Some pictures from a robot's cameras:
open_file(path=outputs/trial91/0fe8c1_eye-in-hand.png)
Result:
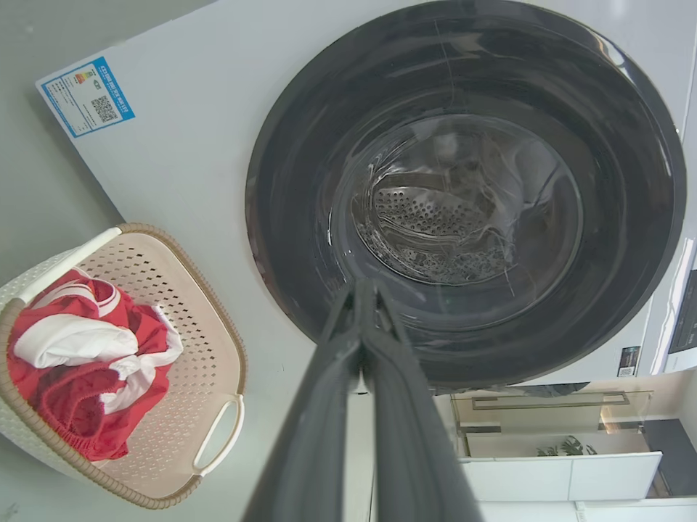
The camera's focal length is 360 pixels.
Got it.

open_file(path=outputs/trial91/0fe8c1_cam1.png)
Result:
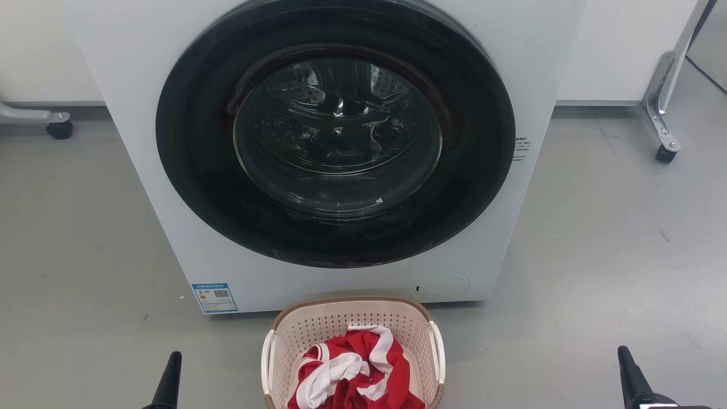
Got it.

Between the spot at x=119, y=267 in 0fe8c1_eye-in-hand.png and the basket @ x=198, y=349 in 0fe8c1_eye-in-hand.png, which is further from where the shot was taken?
the basket @ x=198, y=349 in 0fe8c1_eye-in-hand.png

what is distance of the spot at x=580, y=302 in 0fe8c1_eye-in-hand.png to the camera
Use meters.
0.426 metres

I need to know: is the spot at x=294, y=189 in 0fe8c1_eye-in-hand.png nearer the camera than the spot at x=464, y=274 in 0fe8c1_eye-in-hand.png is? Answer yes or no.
yes

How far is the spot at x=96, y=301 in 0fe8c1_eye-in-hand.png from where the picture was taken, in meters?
0.430 metres

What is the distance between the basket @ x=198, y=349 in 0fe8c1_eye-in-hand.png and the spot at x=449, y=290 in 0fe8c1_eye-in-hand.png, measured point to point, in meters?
0.381 metres

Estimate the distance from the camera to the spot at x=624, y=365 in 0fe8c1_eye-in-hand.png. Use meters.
0.508 metres

